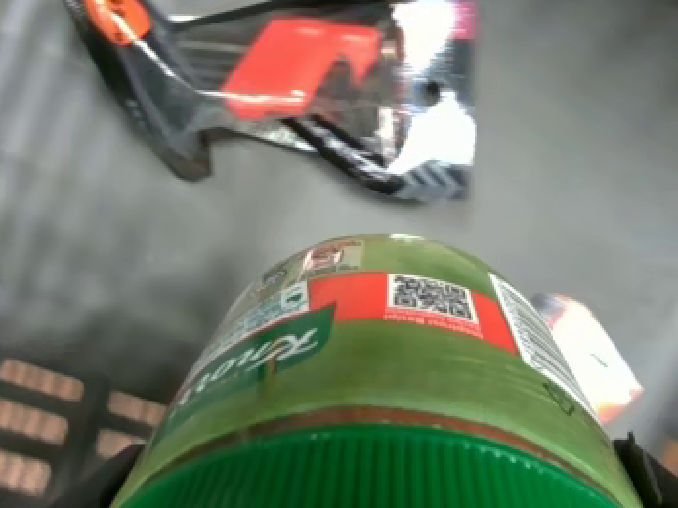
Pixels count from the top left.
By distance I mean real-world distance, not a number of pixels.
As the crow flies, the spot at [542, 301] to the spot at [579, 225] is 39 mm.
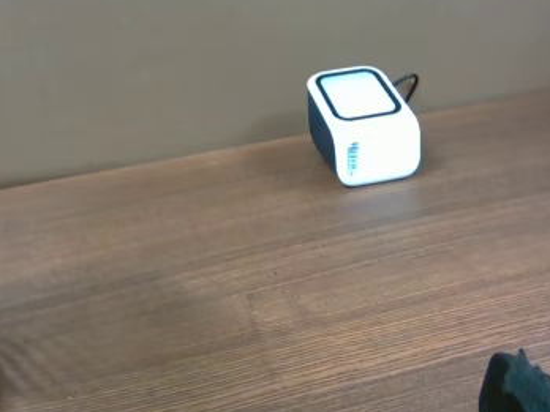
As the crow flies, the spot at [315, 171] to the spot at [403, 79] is 204 mm.
